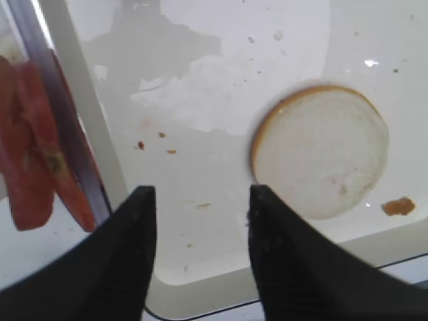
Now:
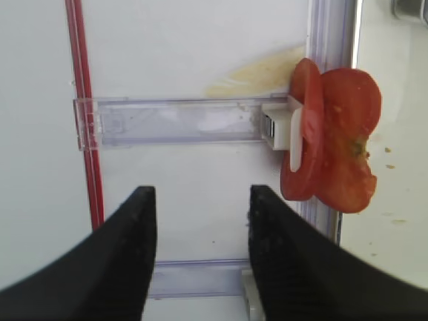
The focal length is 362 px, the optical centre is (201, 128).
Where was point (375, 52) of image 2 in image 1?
[102, 25]
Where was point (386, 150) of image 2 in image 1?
[160, 134]
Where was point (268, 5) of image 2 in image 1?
out of view
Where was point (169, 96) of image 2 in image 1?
out of view
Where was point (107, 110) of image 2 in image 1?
out of view
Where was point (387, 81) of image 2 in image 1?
[131, 58]
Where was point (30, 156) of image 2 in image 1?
out of view
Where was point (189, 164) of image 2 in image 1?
out of view
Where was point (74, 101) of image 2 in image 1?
out of view
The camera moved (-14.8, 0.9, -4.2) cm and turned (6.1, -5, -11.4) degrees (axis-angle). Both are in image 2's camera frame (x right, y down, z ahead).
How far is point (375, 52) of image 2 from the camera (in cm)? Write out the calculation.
Match in image 1: (102, 25)
Lens distortion: small
With the camera's turn undone = (102, 25) rotated by (-6.1, 5, 11.4) degrees = (155, 53)
Disparity in x = 155 − 375 = -220 px
Pixels from centre = 155 − 201 = -46 px
Depth = (focal length × move right − pixels from centre × move ahead) ÷ disparity = (362 × (-14.8) − (-46) × (-4.2)) ÷ (-220) = (-5357.6 − 193.2) ÷ (-220) = -5550.8 ÷ (-220) = 25.2 cm
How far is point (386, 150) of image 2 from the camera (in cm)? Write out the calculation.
Match in image 1: (160, 134)
Lens distortion: small
With the camera's turn undone = (160, 134) rotated by (-6.1, 5, 11.4) degrees = (187, 167)
Disparity in x = 187 − 386 = -199 px
Pixels from centre = 187 − 201 = -14 px
Depth = (focal length × move right − pixels from centre × move ahead) ÷ disparity = (362 × (-14.8) − (-14) × (-4.2)) ÷ (-199) = (-5357.6 − 58.8) ÷ (-199) = -5416.4 ÷ (-199) = 27.2 cm
